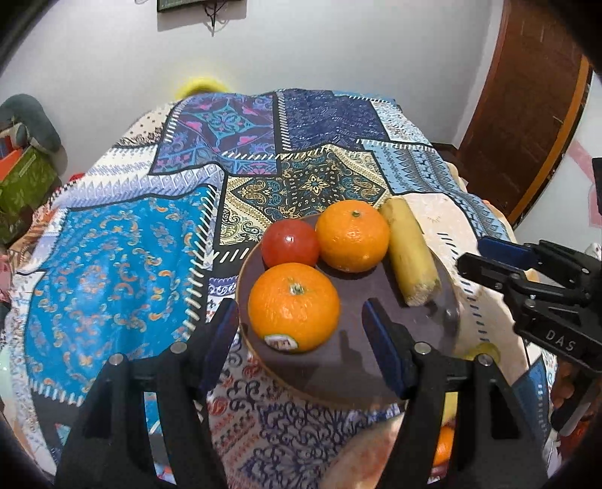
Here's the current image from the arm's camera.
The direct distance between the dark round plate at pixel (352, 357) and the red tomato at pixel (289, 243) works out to 9.8 centimeters.
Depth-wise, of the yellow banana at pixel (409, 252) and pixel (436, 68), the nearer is the yellow banana at pixel (409, 252).
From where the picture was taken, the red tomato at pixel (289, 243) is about 17.4 centimeters away.
